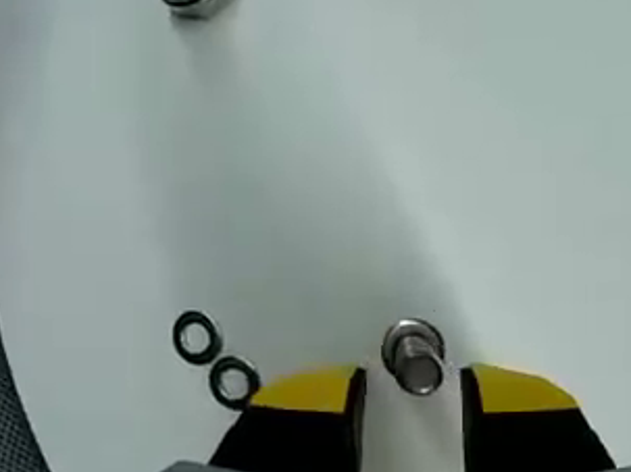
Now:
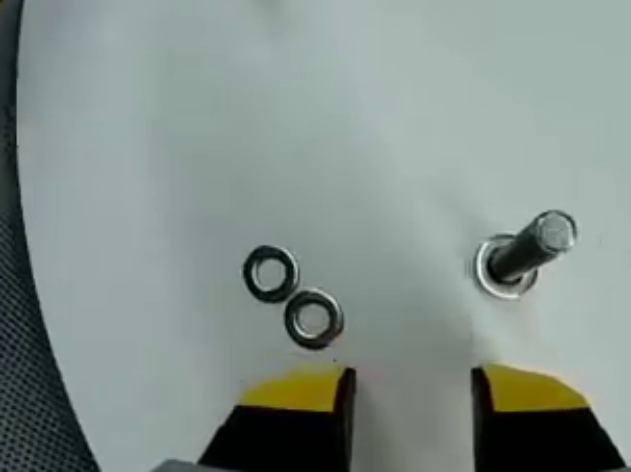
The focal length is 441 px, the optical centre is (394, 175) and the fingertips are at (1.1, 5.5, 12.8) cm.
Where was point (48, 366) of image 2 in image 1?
[10, 392]
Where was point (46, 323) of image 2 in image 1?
[6, 351]
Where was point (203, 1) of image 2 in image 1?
[144, 45]
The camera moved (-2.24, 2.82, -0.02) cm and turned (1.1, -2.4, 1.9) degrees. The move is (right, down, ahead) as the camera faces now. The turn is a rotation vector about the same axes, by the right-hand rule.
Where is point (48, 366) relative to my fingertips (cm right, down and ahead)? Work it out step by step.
In image 1: (10, 392)
Lens distortion: too large to triangulate
Estimated depth ≈ 13.8 cm
Right of the camera ≈ -15.6 cm
Down from the camera ≈ 8.7 cm
From the fingertips = (right, down, depth) − fingertips = (-15.6, 8.7, 13.8) − (1.1, 5.5, 12.8) = (-16.7, 3.2, 1.0) cm
Between the fingers? no
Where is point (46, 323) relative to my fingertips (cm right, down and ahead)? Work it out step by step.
In image 1: (6, 351)
Lens distortion: too large to triangulate
Estimated depth ≈ 13.6 cm
Right of the camera ≈ -14.9 cm
Down from the camera ≈ 6.3 cm
From the fingertips = (right, down, depth) − fingertips = (-14.9, 6.3, 13.6) − (1.1, 5.5, 12.8) = (-16.0, 0.8, 0.8) cm
Between the fingers? no
